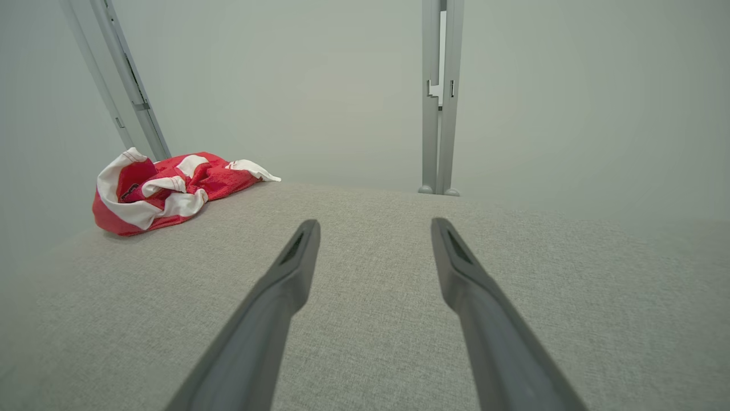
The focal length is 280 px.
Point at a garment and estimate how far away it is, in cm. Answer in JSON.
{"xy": [153, 194], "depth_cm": 39.6}
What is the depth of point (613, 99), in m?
0.52
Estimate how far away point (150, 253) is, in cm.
35.2
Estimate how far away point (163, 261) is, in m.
0.34
